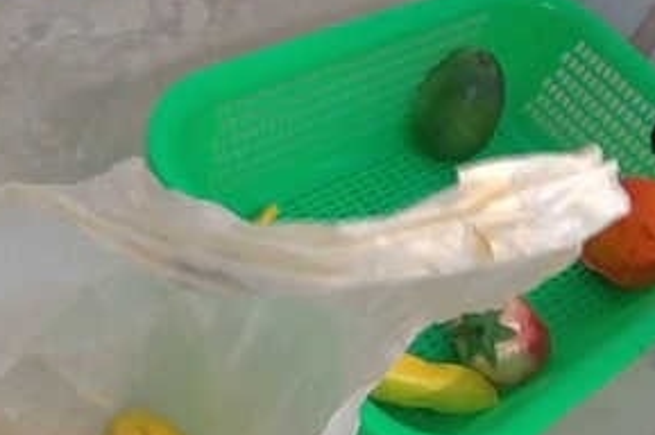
Query: Does the avocado measure wider than 0.09 m? True or false?
Result: false
Query: If we moved the avocado instead of the camera, which way sideways would it need to go to be horizontally centred in the photo?
Result: left
